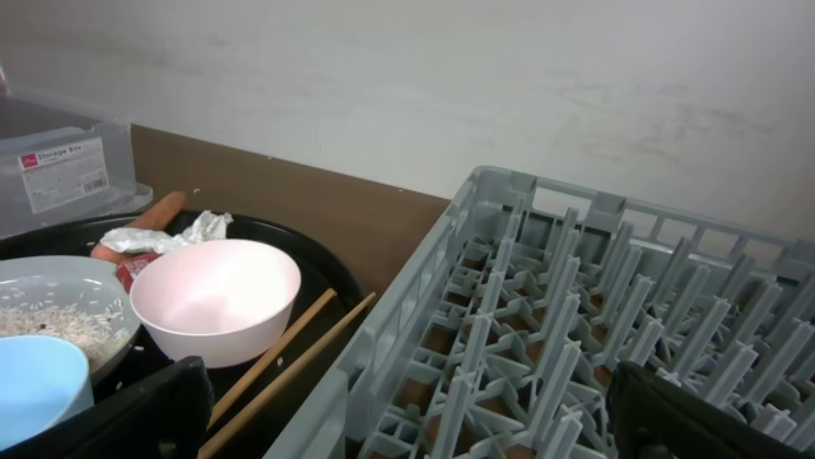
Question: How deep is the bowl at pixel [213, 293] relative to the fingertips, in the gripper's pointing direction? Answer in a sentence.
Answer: Looking down the gripper's axis, the fingertips are behind the bowl at pixel [213, 293] by 9.1 in.

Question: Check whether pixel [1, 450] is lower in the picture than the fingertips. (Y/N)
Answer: Y.

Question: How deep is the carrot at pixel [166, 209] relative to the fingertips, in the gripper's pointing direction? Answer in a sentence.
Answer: Looking down the gripper's axis, the fingertips are behind the carrot at pixel [166, 209] by 13.2 in.

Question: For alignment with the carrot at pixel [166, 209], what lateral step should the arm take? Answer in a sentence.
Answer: The sideways correction needed to align the end effector with the carrot at pixel [166, 209] is 10.1 in to the left.

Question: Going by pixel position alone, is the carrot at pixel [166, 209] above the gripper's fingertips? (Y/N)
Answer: Y.

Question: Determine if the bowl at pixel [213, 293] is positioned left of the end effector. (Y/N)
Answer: Y

